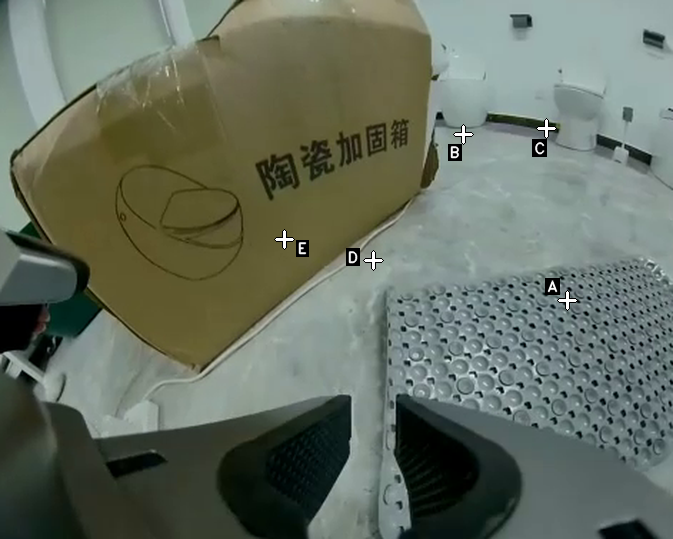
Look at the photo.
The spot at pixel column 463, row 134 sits one hundred twenty-four centimetres from the camera.
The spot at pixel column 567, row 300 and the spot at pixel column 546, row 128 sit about two hundred sixteen centimetres from each other.
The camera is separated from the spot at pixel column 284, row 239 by thirty-eight centimetres.
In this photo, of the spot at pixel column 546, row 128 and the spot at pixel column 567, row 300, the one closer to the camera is the spot at pixel column 567, row 300.
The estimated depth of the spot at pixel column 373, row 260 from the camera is forty-five centimetres.
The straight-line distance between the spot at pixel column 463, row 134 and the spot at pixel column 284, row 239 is one hundred fifty-eight centimetres.
